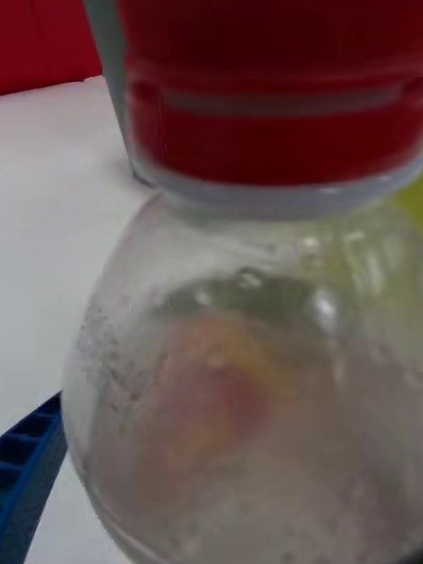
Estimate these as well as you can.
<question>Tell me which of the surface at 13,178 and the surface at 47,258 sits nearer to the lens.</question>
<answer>the surface at 47,258</answer>
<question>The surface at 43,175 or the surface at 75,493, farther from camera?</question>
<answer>the surface at 43,175</answer>
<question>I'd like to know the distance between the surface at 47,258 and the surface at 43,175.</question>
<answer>around 20 cm</answer>
